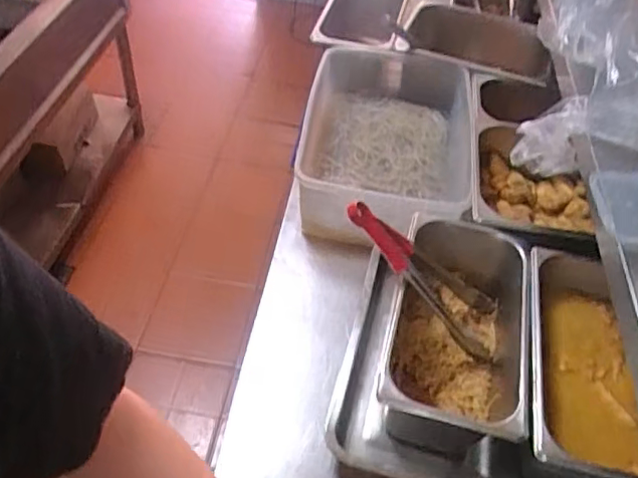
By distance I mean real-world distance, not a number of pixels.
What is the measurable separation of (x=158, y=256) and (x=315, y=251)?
4.336 feet

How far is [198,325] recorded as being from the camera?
1.90 metres

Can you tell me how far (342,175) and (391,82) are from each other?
1.088 feet

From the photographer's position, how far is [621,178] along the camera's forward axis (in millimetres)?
703

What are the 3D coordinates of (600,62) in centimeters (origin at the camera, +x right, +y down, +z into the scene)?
(39.1, -24.5, 79.9)

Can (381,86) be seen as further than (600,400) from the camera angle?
Yes

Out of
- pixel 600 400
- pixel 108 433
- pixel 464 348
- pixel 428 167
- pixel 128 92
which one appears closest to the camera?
pixel 108 433

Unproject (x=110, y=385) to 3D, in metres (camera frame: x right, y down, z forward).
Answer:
(-0.148, 0.104, 0.408)

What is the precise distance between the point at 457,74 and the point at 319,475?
804 millimetres

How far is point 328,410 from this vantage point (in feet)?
2.62

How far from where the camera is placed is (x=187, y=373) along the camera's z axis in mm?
1749

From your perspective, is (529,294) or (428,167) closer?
(529,294)

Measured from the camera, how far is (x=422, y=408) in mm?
659

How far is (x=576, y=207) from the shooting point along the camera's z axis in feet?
3.36

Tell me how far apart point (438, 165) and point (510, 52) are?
333mm

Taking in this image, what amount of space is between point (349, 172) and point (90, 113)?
166.9 centimetres

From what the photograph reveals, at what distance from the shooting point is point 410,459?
0.78m

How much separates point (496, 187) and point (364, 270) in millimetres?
300

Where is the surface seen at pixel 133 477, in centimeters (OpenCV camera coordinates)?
(-14.4, 18.5, 44.6)

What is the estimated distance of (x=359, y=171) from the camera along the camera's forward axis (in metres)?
1.07

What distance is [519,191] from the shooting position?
3.382ft

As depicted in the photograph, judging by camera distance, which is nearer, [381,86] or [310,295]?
[310,295]

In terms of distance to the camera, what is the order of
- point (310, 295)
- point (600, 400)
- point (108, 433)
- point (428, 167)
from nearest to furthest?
point (108, 433) < point (600, 400) < point (310, 295) < point (428, 167)
